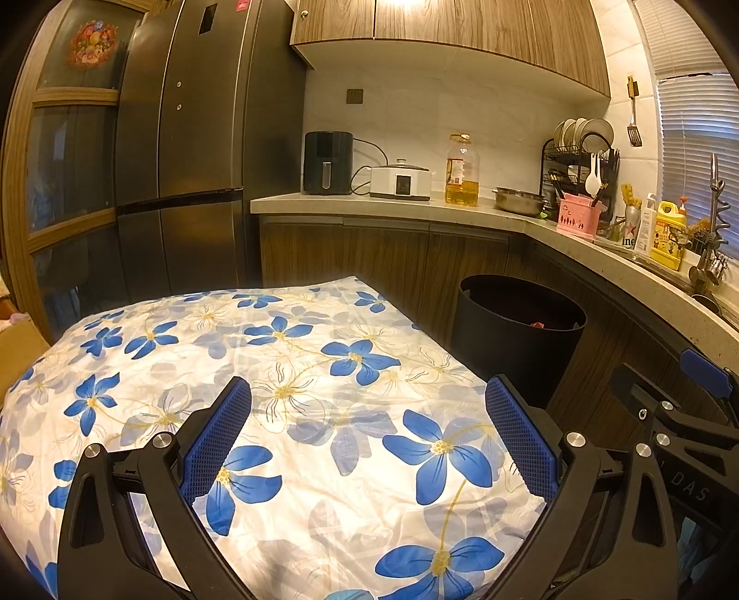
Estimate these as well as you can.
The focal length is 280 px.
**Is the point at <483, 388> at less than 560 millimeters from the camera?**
yes

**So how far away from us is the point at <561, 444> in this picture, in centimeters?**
6.1 centimeters

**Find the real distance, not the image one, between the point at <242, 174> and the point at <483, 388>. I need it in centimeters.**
95.5 centimeters

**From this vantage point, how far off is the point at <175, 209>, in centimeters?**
83.8 centimeters

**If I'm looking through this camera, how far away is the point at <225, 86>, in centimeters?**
65.0 centimeters

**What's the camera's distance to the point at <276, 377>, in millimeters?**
317 millimeters

